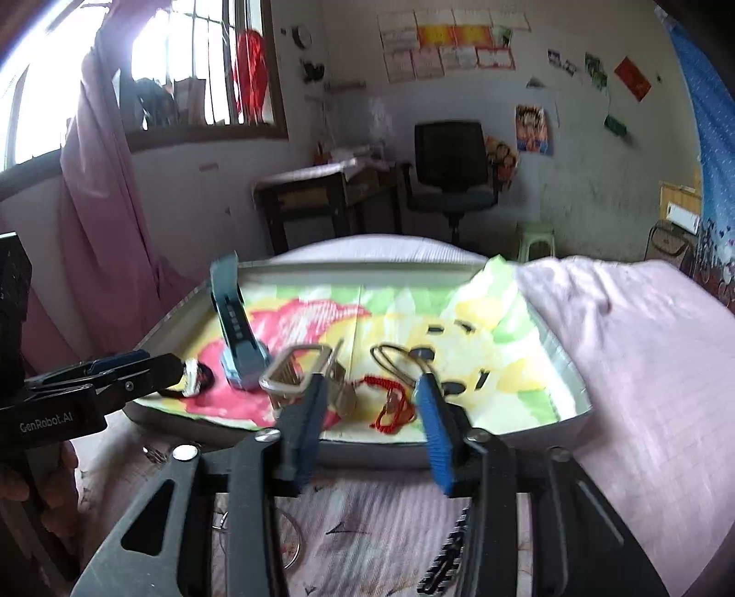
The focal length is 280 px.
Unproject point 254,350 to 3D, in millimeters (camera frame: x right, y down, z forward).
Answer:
(-85, 30, 195)

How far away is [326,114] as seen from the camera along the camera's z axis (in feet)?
5.186

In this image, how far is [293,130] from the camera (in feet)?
4.130

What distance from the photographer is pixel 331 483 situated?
138mm

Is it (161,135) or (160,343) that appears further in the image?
(161,135)

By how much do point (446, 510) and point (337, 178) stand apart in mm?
1005

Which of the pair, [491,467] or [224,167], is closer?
[491,467]

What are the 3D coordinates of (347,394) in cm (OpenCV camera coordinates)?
(-1.5, 5.8, 18.6)

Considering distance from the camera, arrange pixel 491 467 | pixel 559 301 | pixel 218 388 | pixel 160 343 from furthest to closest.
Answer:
1. pixel 559 301
2. pixel 160 343
3. pixel 218 388
4. pixel 491 467

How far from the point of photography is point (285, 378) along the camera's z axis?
18.0cm

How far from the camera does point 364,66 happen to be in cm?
151.9

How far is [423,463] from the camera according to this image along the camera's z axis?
0.138 m

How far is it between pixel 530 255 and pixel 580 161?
0.950 meters

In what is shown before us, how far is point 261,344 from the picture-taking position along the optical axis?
209 millimetres

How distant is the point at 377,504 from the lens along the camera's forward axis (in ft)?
0.418

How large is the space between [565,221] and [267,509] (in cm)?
234.4

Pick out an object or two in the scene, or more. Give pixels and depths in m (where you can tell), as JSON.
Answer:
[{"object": "red cord", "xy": [390, 404]}, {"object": "watch", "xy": [239, 340], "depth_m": 0.190}, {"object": "tray", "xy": [569, 408], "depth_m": 0.146}, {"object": "green stool", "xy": [535, 229], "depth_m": 1.486}]

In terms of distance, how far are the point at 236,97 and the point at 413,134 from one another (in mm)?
1257
